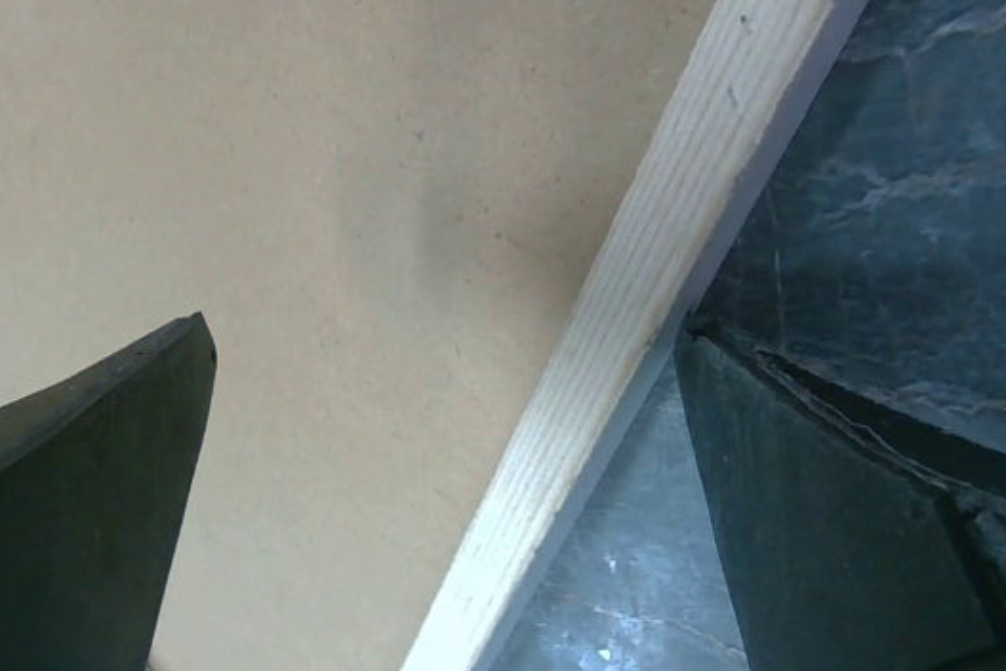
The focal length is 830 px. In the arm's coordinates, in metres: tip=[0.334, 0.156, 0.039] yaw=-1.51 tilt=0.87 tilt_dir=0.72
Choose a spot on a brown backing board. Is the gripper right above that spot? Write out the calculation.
Brown backing board: at (290, 23)
Spot straight below the gripper: (521, 297)
Gap right in the picture ≈ -0.064 m
Gap up in the picture ≈ 0.056 m
Picture right, in the arm's axes = (cos(yaw), sin(yaw)) = (cos(-1.51), sin(-1.51)) = (0.061, -0.998)
Picture up, in the arm's axes = (-sin(yaw), cos(yaw)) = (0.998, 0.061)
Move = gap right * picture right + gap up * picture up = -0.064 * (0.061, -0.998) + 0.056 * (0.998, 0.061) = (0.052, 0.067) m
Goal = tip + move = (0.334, 0.156) + (0.052, 0.067) = (0.386, 0.223) m
Length of the move = sqrt(0.052^2 + 0.067^2) = 0.085 m
Lined up (within 0.02 m)? 0.085 >= 0.02, so no
